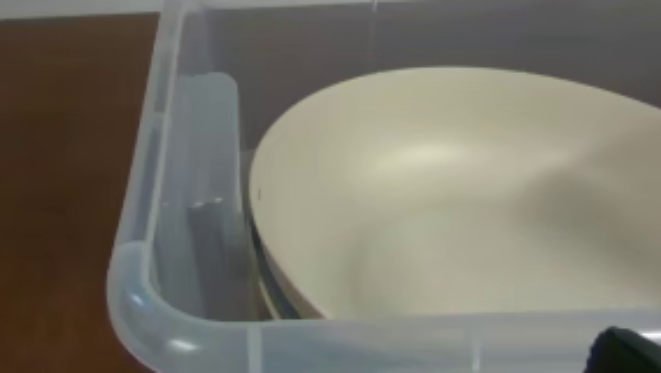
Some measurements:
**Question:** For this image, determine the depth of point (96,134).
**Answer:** Its depth is about 0.452 m.

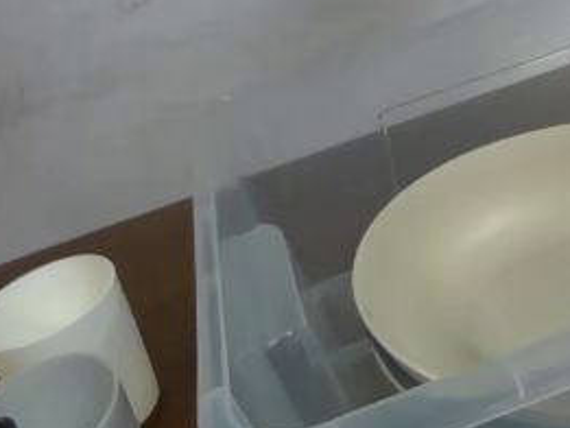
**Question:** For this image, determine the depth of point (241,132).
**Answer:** Its depth is about 0.395 m.

